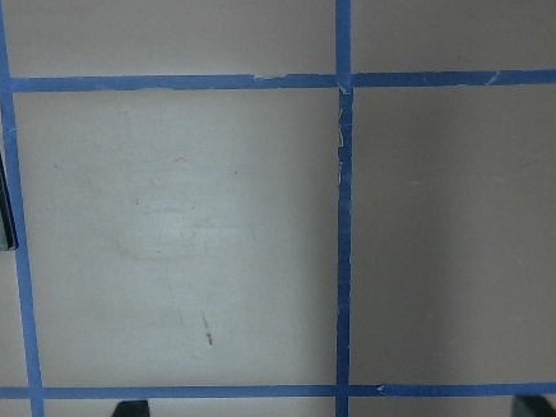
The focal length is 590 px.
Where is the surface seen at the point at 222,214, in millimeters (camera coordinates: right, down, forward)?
(-41, 5, 436)

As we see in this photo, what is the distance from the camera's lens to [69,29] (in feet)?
1.331

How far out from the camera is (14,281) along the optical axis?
1.476 ft

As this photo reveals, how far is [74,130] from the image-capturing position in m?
0.422

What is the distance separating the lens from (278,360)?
463 mm

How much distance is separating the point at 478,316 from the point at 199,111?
10.26 inches

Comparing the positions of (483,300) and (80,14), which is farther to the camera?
(483,300)

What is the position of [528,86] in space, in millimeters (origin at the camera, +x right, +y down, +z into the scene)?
(176, -86, 410)

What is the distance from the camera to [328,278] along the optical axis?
17.57 inches

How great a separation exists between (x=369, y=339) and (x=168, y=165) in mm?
202

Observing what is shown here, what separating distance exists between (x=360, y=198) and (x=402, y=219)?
0.116ft

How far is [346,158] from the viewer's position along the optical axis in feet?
1.392

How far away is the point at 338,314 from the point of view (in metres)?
0.453

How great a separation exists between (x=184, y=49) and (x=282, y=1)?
7.5 centimetres

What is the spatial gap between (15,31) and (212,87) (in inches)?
5.52

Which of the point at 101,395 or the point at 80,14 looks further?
the point at 101,395

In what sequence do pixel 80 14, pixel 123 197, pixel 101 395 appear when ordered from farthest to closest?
pixel 101 395 > pixel 123 197 > pixel 80 14

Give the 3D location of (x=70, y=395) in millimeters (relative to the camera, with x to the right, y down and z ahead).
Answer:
(-164, 149, 473)

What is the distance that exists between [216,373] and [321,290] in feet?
0.351

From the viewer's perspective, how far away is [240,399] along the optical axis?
0.471 metres

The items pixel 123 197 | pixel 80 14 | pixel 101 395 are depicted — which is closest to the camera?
pixel 80 14

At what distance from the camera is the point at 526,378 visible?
1.520ft
